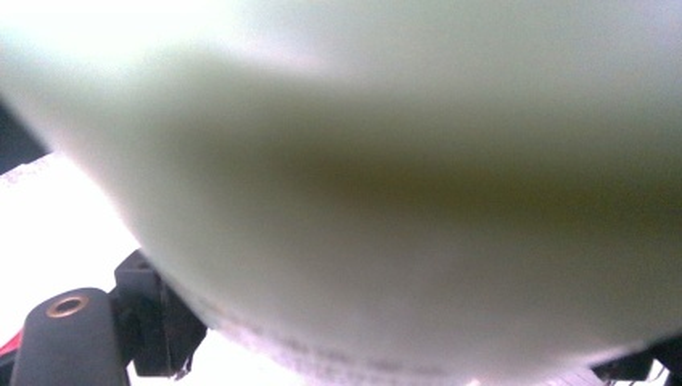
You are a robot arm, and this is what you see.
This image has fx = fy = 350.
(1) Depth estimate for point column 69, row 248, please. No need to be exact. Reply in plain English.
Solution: I'd say 313 millimetres.
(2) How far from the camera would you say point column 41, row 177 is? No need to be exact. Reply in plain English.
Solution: Point column 41, row 177 sits about 362 millimetres away.
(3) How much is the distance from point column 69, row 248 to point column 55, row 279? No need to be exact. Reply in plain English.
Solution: 30 millimetres or so.
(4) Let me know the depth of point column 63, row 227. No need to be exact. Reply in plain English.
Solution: Approximately 326 millimetres.
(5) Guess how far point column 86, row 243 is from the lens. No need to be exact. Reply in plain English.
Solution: It's roughly 316 millimetres from the lens.
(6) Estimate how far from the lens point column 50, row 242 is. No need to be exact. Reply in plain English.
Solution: Somewhere near 316 millimetres.
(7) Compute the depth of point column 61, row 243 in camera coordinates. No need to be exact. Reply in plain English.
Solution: 315 millimetres, roughly.
